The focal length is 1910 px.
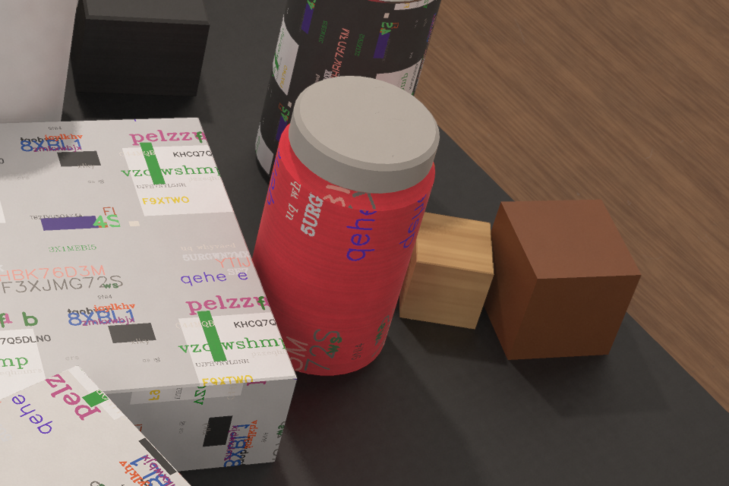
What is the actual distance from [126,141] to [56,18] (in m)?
0.061

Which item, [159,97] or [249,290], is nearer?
[249,290]

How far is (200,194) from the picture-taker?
793 mm

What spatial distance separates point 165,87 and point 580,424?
0.262 meters

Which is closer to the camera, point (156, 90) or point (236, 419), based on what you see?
point (236, 419)

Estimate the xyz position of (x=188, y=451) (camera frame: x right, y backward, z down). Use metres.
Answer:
(-0.068, -0.736, 0.080)

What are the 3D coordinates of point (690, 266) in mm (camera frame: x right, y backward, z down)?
(351, -2054, 25)

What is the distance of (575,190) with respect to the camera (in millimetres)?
2111

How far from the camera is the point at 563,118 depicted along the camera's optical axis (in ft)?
7.244

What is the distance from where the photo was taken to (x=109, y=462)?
0.647 meters

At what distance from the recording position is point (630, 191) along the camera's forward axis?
213.0 cm

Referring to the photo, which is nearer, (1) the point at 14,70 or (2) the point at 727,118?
(1) the point at 14,70

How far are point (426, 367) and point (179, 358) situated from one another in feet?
0.449

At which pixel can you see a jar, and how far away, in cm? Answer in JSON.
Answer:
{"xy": [344, 219], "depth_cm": 73.5}

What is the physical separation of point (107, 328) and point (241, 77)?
24.9 cm

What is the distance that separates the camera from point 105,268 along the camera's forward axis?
0.748 meters

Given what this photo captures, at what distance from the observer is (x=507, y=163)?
2121mm

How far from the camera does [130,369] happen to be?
0.710 metres
